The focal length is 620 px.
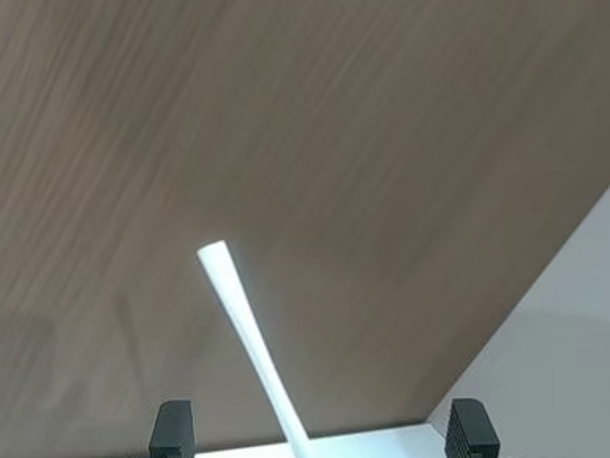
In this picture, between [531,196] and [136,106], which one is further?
[531,196]

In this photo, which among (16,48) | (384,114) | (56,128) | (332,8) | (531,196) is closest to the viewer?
(16,48)

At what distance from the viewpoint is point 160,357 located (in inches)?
15.26

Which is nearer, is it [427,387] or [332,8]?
[332,8]

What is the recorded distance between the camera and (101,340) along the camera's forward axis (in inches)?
13.67

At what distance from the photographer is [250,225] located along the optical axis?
36.7 cm

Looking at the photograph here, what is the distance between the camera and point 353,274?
1.534ft

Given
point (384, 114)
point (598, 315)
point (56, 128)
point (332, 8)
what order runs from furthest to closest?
point (598, 315) → point (384, 114) → point (332, 8) → point (56, 128)

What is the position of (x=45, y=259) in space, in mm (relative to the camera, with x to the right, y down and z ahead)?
(-123, 15, 293)

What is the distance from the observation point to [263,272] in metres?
0.401

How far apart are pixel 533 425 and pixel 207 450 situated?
382mm

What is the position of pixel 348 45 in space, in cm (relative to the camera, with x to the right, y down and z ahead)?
(2.2, -9.4, 33.2)

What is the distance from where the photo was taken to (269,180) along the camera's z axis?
0.355 metres

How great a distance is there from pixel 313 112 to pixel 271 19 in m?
0.064

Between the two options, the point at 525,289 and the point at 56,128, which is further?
the point at 525,289

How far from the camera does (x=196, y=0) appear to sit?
10.47 inches

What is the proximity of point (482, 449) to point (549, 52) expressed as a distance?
0.365 meters

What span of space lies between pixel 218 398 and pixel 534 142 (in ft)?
1.064

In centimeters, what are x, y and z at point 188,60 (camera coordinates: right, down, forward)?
(-5.1, -7.3, 28.0)

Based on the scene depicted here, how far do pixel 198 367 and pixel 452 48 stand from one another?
260 millimetres

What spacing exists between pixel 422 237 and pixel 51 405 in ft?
0.974

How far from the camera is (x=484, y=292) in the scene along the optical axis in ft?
2.101

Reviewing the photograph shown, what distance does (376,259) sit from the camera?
0.475 m
